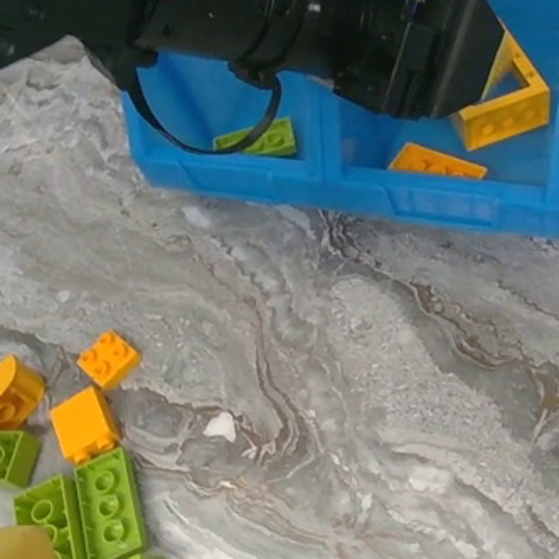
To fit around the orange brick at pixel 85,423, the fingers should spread 3.6 centimeters.
